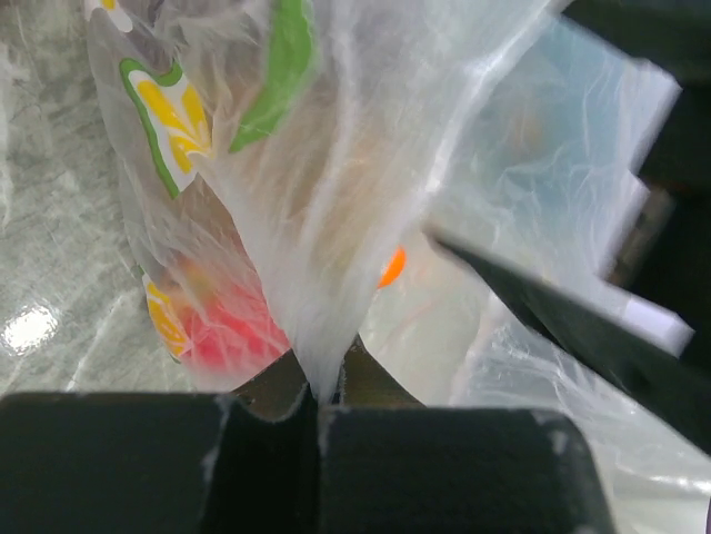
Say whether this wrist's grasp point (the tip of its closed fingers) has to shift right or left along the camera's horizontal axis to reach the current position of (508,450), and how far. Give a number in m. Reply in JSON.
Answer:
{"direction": "right", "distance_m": 0.017}

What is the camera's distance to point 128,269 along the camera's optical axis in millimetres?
263

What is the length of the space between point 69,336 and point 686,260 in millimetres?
306

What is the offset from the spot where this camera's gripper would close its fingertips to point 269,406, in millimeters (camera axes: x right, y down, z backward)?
(-8, 5, 77)

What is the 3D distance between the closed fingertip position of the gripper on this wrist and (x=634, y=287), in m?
0.126

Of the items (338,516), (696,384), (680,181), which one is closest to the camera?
(338,516)

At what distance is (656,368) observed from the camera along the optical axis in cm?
12.9

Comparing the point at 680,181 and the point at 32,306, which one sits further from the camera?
the point at 32,306

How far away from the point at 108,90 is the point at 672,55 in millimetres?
254

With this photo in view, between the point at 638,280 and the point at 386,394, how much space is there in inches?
5.84

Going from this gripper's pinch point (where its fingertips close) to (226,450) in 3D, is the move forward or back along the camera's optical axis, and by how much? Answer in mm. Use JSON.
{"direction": "back", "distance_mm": 111}

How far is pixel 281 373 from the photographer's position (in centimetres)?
9.1

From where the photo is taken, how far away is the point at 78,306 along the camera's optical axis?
24.9 cm

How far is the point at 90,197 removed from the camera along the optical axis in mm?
241

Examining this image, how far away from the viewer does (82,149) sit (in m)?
0.233

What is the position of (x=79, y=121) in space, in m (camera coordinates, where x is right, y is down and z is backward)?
(-0.146, -0.079, -0.229)

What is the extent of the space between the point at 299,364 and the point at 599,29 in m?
0.156

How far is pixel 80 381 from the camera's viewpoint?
0.848 feet

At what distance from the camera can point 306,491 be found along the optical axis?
0.062 m

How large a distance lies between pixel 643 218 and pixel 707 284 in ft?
0.131

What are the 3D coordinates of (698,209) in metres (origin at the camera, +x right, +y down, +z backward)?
(0.132, -0.023, -0.165)

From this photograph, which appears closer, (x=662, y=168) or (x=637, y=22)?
(x=637, y=22)

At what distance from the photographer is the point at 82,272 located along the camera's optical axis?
246 mm

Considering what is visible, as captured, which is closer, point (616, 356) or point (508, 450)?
point (508, 450)

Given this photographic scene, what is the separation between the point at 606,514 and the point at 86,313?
283 millimetres

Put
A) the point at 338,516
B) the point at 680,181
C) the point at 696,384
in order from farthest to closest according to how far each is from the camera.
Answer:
the point at 680,181
the point at 696,384
the point at 338,516

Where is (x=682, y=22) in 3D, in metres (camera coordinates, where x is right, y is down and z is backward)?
(0.100, -0.075, -0.132)
